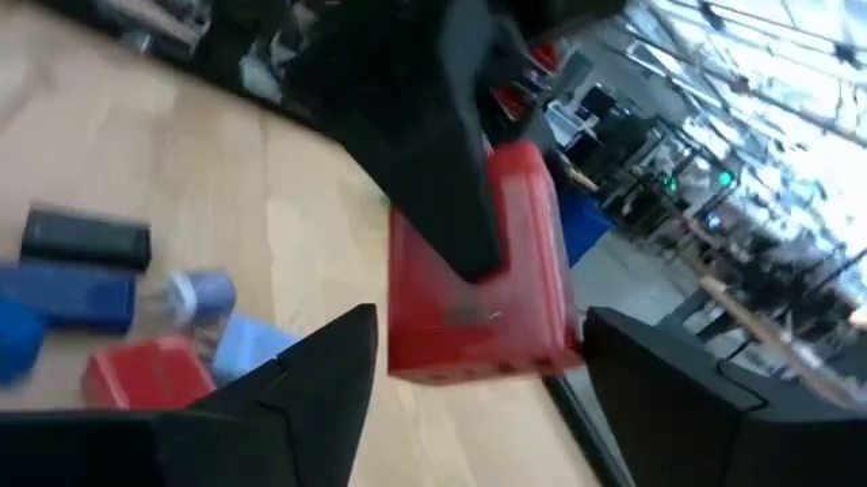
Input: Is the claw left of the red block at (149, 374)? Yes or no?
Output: no
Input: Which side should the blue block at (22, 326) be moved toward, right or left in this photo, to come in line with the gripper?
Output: right
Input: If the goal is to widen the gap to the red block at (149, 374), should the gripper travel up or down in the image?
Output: up
